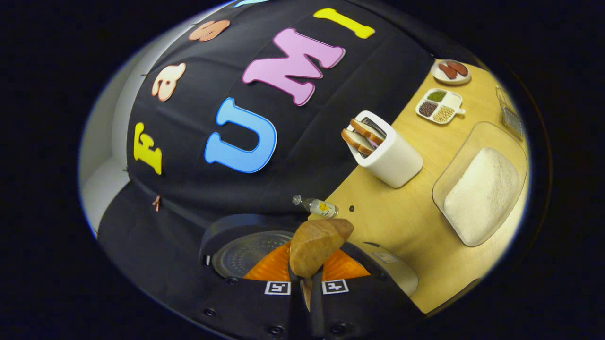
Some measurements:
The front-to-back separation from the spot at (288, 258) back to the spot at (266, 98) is 0.40 meters.
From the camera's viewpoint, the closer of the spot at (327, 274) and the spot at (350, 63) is the spot at (327, 274).
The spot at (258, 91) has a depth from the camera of 0.48 meters.
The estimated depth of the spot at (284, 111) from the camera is 0.53 meters.
